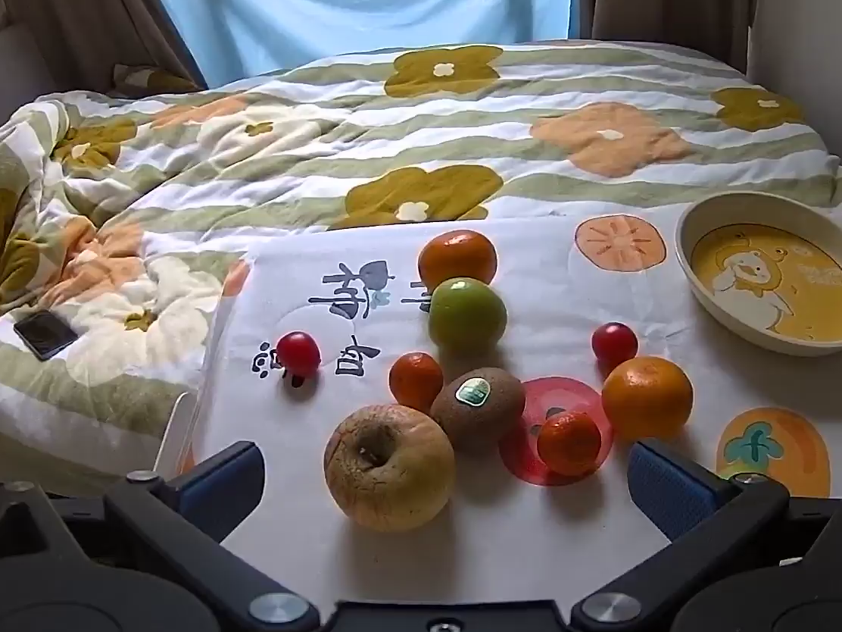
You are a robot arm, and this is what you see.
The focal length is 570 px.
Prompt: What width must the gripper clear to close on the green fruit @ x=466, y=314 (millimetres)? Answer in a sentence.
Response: The green fruit @ x=466, y=314 has a width of 56 millimetres.

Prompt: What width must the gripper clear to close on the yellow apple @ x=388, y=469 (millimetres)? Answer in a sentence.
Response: The yellow apple @ x=388, y=469 has a width of 72 millimetres.

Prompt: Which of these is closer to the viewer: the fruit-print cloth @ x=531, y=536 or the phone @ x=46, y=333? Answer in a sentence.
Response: Weighing the fruit-print cloth @ x=531, y=536 against the phone @ x=46, y=333 for camera distance, the nearer is the fruit-print cloth.

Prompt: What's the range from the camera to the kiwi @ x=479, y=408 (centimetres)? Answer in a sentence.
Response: The camera sees the kiwi @ x=479, y=408 at a depth of 33.9 centimetres.

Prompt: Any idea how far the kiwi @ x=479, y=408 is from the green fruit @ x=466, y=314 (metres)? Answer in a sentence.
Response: The green fruit @ x=466, y=314 lies at a distance from the kiwi @ x=479, y=408 of about 0.077 metres.

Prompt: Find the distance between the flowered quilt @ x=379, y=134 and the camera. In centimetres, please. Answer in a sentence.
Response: The estimated depth of the flowered quilt @ x=379, y=134 from the camera is 109.7 centimetres.

